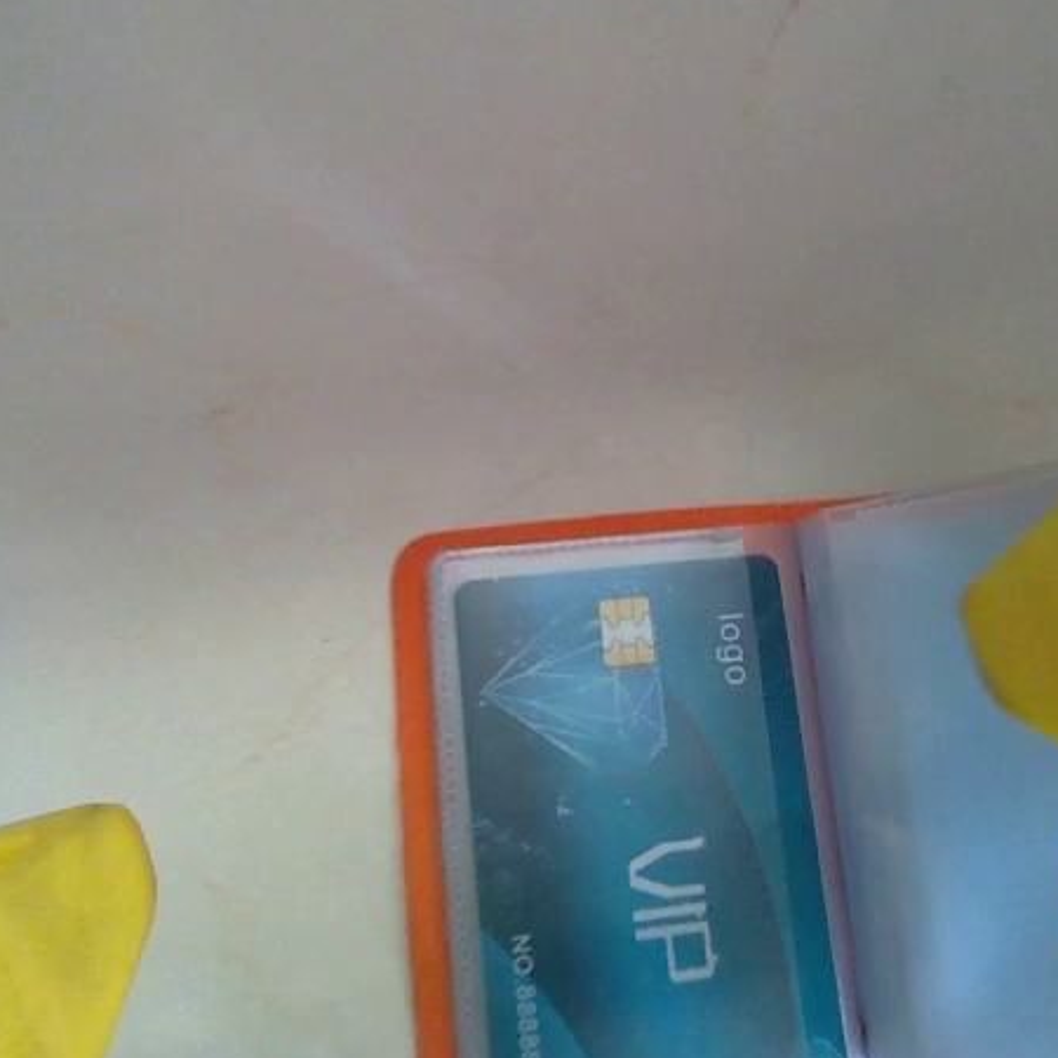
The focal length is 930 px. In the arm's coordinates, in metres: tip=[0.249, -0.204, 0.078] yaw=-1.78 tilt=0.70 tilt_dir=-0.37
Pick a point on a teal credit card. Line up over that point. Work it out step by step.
Teal credit card: at (647, 889)
Spot straight below the gripper: (562, 807)
Offset right in the image ≈ 0.014 m
Offset up in the image ≈ -0.013 m
Image right, in the arm's axes = (cos(yaw), sin(yaw)) = (cos(-1.78), sin(-1.78)) = (-0.208, -0.978)
Image up, in the arm's axes = (-sin(yaw), cos(yaw)) = (0.978, -0.208)
Move = offset right × image right + offset up × image up = 0.014 × (-0.208, -0.978) + (-0.013) × (0.978, -0.208) = (-0.016, -0.011) m
Goal = tip + move = (0.249, -0.204) + (-0.016, -0.011) = (0.233, -0.215) m
Length of the move = √((-0.016)² + (-0.011)²) = 0.019 m
Lined up already (within 0.02 m)? 0.019 < 0.02, so yes
